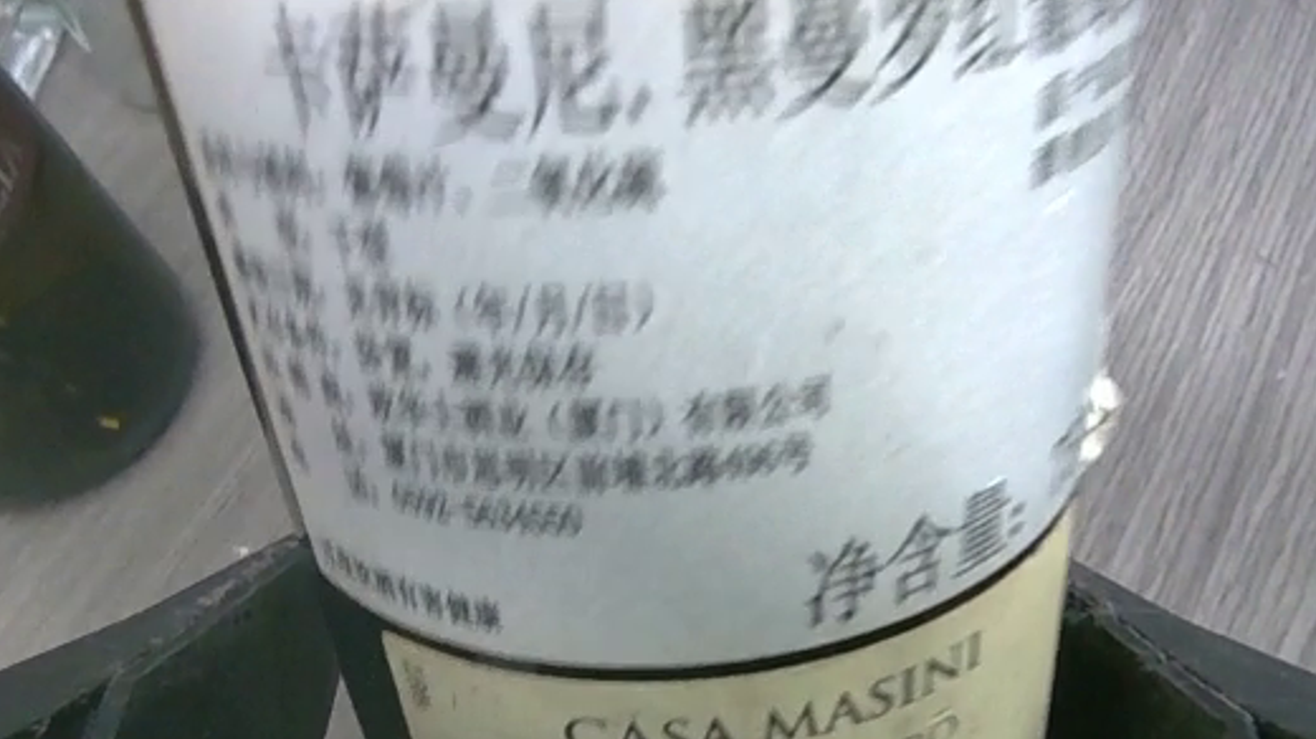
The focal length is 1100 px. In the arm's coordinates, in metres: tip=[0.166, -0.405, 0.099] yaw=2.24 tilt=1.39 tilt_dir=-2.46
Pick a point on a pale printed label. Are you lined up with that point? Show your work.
Pale printed label: at (664, 206)
Spot straight below the gripper: (704, 720)
Offset right in the picture ≈ 0.009 m (measured parallel to the ground, though from here the point appears left of the landing spot)
Offset up in the picture ≈ -0.020 m (measured parallel to the ground, though from here the point appears above the landing spot)
Picture right, in the arm's axes = (cos(yaw), sin(yaw)) = (cos(2.24), sin(2.24)) = (-0.620, 0.784)
Picture up, in the arm's axes = (-sin(yaw), cos(yaw)) = (-0.784, -0.620)
Move = offset right × picture right + offset up × picture up = 0.009 × (-0.620, 0.784) + (-0.020) × (-0.784, -0.620) = (0.010, 0.019) m
New position = tip + move = (0.166, -0.405) + (0.010, 0.019) = (0.176, -0.386) m
Length of the move = √(0.010² + 0.019²) = 0.021 m
Lined up (within 0.02 m)? 0.021 ≥ 0.02, so no
